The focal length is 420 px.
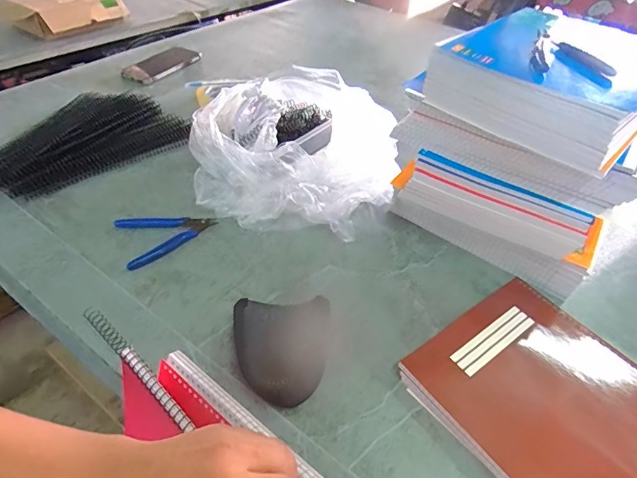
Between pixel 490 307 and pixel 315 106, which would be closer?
pixel 490 307

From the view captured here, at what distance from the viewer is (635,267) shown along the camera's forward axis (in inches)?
21.98

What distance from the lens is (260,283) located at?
50.2 cm

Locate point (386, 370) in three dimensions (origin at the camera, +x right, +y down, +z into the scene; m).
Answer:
(0.069, 0.134, 0.426)

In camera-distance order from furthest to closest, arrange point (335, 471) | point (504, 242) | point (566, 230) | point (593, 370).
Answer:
point (504, 242) → point (566, 230) → point (593, 370) → point (335, 471)

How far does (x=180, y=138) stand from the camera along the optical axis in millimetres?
710

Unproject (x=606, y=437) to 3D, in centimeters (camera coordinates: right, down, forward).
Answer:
(25.6, 17.7, 37.4)

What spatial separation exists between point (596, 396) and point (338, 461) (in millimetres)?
253

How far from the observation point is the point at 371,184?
0.59 metres

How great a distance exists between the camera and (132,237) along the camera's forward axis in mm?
543

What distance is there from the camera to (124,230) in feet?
1.81

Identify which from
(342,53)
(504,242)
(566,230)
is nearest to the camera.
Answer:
(566,230)

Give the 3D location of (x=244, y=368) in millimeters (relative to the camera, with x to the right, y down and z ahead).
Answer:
(-72, 126, 409)

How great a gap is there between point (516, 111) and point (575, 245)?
160 mm

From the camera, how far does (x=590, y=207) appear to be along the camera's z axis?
44.6 cm

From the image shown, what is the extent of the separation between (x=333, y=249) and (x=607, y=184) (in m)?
0.31

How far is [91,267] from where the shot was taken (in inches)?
20.07

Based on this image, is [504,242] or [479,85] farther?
[504,242]

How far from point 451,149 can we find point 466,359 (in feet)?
0.80

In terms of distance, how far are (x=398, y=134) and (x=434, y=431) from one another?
0.34 m

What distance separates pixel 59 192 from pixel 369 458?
0.56 m

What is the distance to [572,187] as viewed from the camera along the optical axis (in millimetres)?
446

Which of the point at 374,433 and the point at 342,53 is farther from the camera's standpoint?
the point at 342,53
